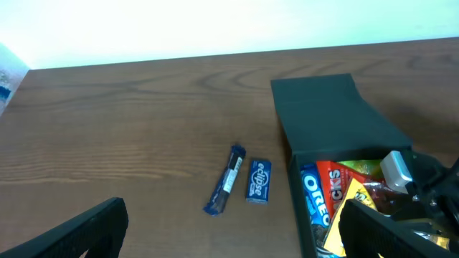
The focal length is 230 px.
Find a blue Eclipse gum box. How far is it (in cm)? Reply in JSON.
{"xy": [260, 168], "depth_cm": 44.6}
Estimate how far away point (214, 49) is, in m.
0.661
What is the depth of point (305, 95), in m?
0.552
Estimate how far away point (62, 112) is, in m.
0.588
